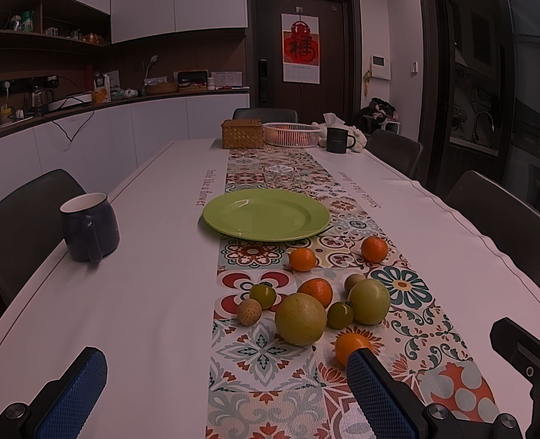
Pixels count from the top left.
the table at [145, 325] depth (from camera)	272 mm.
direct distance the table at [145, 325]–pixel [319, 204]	376 mm.
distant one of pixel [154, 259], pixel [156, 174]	Pixel [156, 174].
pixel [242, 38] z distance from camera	2031 mm.
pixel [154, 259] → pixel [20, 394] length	260 mm.
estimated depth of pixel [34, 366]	194 mm.
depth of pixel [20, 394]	160 mm.
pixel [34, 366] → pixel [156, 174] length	666 mm.
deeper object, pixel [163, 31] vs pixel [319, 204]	Pixel [163, 31].
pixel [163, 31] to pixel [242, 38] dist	631 mm.
